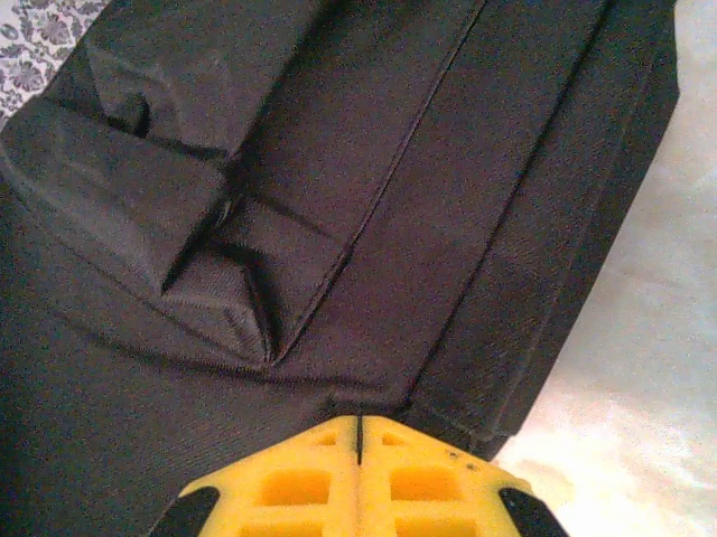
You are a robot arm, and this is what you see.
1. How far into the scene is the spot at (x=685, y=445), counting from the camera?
16.5cm.
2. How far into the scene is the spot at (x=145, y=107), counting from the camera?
18.9cm.
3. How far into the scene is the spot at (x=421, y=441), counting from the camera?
7.8cm.
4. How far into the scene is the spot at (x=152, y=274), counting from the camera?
14.3cm.
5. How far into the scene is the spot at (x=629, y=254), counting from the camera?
19.6cm.
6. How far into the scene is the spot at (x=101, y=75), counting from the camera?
20.0cm.
